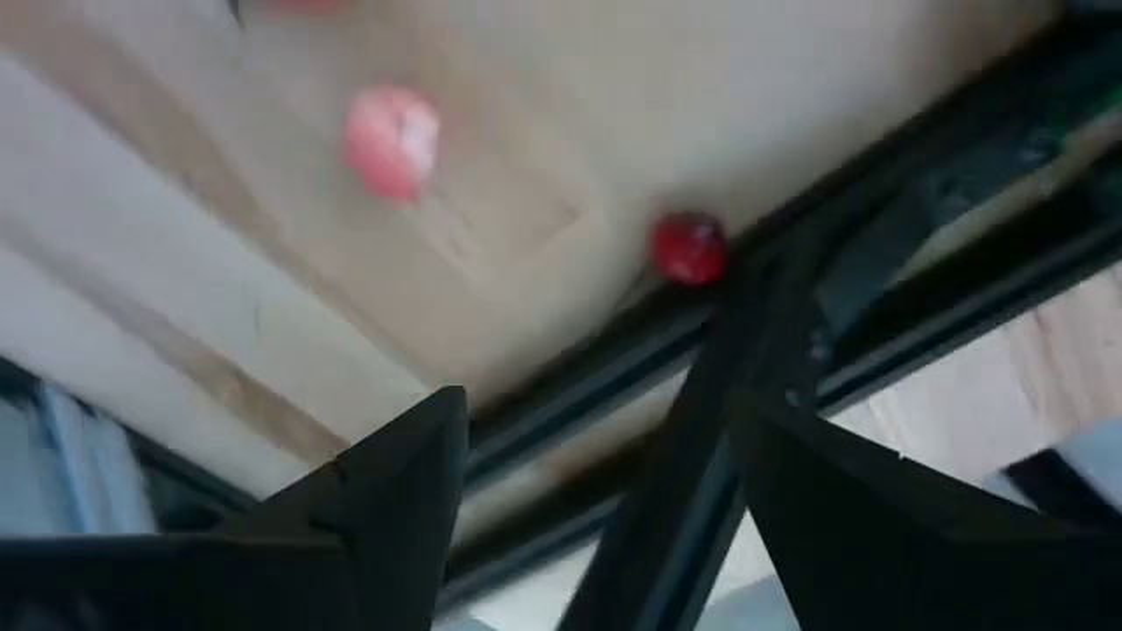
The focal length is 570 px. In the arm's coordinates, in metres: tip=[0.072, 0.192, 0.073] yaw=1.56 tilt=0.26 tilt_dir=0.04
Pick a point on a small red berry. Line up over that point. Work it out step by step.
Small red berry: at (688, 248)
Spot straight below the gripper: (590, 216)
Offset right in the image ~ 0.028 m
Offset up in the image ~ -0.003 m
Image right, in the arm's axes = (cos(yaw), sin(yaw)) = (cos(1.56), sin(1.56)) = (0.011, 1.000)
Image up, in the arm's axes = (-sin(yaw), cos(yaw)) = (-1.000, 0.011)
Move = offset right * image right + offset up * image up = 0.028 * (0.011, 1.000) + (-0.003) * (-1.000, 0.011) = (0.003, 0.028) m
New position = tip + move = (0.072, 0.192) + (0.003, 0.028) = (0.075, 0.220) m
Length of the move = sqrt(0.003**2 + 0.028**2) = 0.028 m
Lined up to begin with (within 0.02 m)? 0.028 >= 0.02, so no
